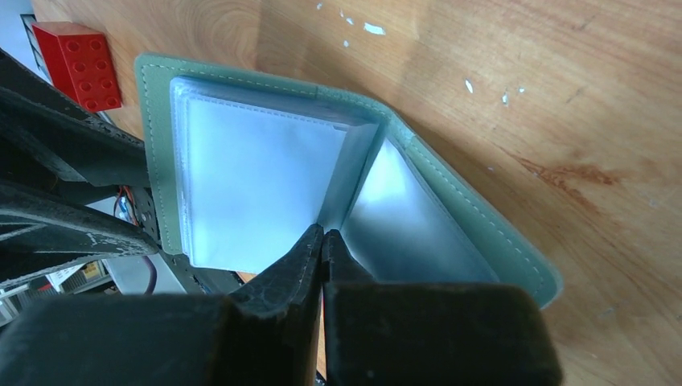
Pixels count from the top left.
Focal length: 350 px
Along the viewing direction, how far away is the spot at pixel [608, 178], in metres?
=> It's roughly 0.084 m from the lens.
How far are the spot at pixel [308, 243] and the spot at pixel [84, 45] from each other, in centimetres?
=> I'd say 29.5 cm.
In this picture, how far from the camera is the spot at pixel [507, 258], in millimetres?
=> Depth: 99 mm.
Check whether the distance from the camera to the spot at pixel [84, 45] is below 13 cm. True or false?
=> False
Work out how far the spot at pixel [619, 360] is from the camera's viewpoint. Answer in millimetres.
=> 97 mm, roughly.
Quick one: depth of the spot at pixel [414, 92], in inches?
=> 4.4 in, roughly.
